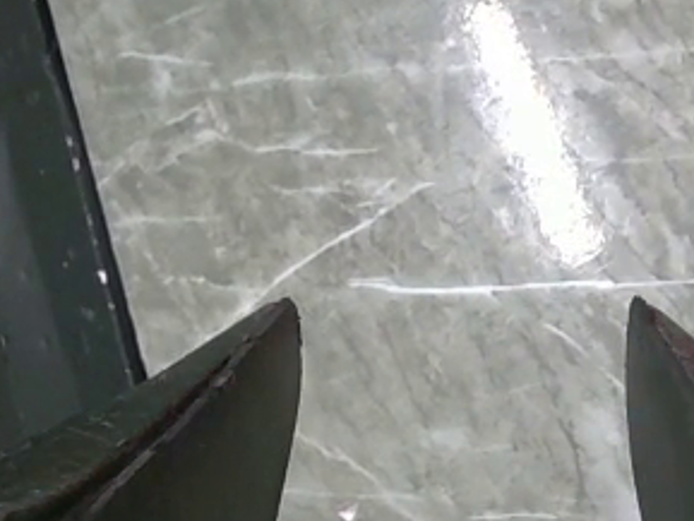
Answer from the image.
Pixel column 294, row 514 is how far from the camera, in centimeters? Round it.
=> 36 cm
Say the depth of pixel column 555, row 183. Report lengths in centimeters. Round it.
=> 31 cm
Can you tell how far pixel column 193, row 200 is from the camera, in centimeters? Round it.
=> 39 cm
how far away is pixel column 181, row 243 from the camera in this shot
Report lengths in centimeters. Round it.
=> 40 cm
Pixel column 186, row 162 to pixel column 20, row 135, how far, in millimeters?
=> 95 mm
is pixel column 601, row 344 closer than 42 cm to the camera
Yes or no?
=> yes
